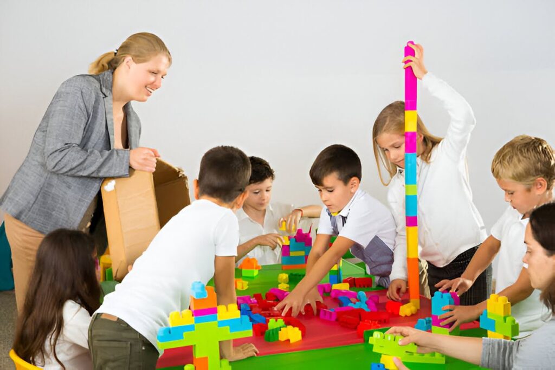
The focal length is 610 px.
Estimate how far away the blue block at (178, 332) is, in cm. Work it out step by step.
Edges: (157, 333), (194, 329)
Actual size ≈ 8.1 cm
Size in the image = √((194 − 157)² + (333 − 329)²) = 37 px
Distance from the camera = focal length × actual size ÷ size in the image = 610 × 8.1 ÷ 37 = 133.5 cm
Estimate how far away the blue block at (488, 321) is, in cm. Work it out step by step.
Edges: (486, 309), (486, 330)
Actual size ≈ 5.1 cm
Size in the image = 330 − 309 = 21 px
Distance from the camera = focal length × actual size ÷ size in the image = 610 × 5.1 ÷ 21 = 148.1 cm
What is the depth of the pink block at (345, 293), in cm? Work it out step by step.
Edges: (330, 293), (356, 294)
Actual size ≈ 9.0 cm
Size in the image = √((356 − 330)² + (294 − 293)²) = 26 px
Distance from the camera = focal length × actual size ÷ size in the image = 610 × 9.0 ÷ 26 = 211.2 cm
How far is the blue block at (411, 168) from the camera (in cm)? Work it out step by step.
Edges: (410, 153), (410, 184)
Actual size ≈ 9.7 cm
Size in the image = 184 − 153 = 31 px
Distance from the camera = focal length × actual size ÷ size in the image = 610 × 9.7 ÷ 31 = 190.9 cm
